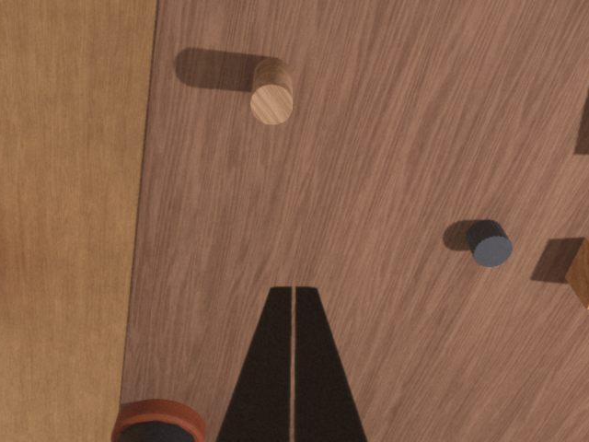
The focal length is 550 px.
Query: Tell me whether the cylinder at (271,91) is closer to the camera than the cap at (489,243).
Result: yes
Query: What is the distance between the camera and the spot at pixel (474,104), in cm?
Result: About 37.5 cm from the camera.
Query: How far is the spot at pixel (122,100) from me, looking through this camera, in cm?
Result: It's about 123.6 cm away.
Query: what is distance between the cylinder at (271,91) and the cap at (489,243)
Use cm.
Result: approx 20.7 cm
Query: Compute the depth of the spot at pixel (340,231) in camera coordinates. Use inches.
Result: Roughly 17.0 in.
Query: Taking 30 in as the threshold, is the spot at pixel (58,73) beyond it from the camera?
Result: yes
